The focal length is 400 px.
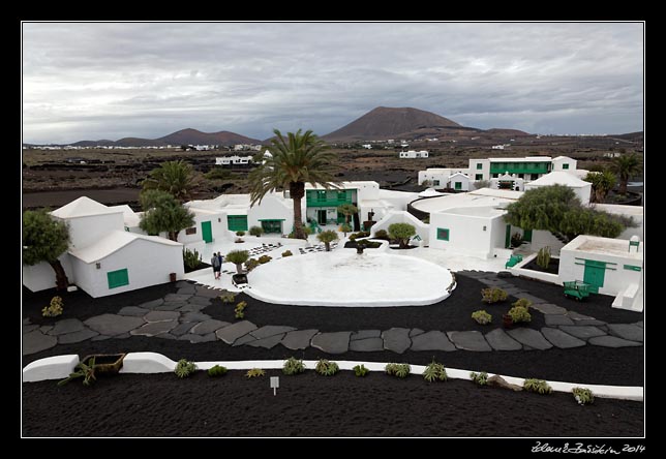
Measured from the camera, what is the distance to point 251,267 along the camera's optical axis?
22.2 metres

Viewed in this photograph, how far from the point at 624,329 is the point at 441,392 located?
27.1 ft

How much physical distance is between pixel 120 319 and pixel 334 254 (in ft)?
42.8

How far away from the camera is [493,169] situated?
66.8m

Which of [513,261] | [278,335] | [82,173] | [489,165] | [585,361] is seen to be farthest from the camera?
[82,173]

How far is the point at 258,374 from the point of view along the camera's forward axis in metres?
10.9

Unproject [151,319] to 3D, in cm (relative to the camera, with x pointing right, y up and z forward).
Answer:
(-694, -346, 1525)

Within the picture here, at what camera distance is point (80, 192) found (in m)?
60.9

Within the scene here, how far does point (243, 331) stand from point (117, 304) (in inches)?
265

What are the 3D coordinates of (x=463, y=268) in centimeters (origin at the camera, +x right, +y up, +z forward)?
(734, -218, 2236)

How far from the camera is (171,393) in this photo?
9961 mm

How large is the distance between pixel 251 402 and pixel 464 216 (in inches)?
774

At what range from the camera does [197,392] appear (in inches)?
395

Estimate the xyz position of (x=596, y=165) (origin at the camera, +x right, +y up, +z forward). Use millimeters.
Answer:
(43783, 10580, 66312)

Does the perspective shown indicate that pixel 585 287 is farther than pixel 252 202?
No

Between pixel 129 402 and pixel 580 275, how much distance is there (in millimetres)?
18413

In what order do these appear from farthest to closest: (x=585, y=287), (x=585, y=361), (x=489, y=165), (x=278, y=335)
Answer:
(x=489, y=165), (x=585, y=287), (x=278, y=335), (x=585, y=361)

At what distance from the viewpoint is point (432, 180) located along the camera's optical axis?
64.2 meters

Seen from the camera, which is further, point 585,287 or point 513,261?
point 513,261

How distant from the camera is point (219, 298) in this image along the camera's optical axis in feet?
57.5

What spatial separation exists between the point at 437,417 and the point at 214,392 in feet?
17.8

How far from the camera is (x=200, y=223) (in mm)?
28344

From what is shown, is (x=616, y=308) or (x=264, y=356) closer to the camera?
(x=264, y=356)
